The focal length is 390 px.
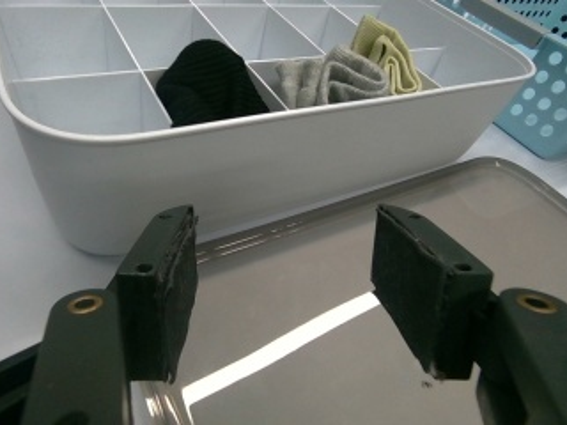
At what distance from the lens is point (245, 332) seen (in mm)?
172

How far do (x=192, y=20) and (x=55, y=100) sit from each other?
0.130m

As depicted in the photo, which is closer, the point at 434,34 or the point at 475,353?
the point at 475,353

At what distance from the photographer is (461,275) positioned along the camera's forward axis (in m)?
0.072

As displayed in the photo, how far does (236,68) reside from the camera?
7.84 inches

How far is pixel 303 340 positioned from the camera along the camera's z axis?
0.580ft

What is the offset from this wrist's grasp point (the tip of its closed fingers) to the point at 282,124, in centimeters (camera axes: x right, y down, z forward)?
(0.1, -4.4, 4.7)

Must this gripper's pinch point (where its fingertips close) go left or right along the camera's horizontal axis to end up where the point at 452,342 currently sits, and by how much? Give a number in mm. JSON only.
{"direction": "right", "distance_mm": 33}

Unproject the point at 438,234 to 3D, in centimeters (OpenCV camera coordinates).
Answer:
(3.3, 0.5, 8.5)

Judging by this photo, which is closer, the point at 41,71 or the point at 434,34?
the point at 41,71

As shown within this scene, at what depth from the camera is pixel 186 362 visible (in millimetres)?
156

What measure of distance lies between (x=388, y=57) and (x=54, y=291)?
0.226 metres

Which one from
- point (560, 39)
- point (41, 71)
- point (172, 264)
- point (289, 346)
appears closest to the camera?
point (172, 264)

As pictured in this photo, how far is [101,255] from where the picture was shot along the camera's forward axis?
0.177m

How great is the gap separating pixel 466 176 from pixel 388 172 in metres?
0.083

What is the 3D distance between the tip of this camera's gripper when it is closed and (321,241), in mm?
109

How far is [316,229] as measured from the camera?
22.5 cm

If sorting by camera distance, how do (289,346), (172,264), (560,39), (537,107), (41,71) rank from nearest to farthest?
(172,264) < (289,346) < (41,71) < (560,39) < (537,107)

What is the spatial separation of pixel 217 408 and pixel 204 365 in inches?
0.68

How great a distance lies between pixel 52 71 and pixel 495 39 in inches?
12.07

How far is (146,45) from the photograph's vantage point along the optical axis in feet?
0.855

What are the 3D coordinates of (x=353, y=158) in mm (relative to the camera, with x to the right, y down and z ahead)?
(37, -29, 214)

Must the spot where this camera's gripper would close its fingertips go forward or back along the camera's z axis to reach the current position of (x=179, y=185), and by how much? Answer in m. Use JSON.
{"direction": "forward", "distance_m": 0.043}

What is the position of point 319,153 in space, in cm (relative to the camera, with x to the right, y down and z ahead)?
(1.7, -2.9, 19.2)

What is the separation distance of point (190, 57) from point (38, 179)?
9.5cm

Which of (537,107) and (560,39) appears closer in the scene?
(560,39)

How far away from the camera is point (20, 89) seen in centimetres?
16.3
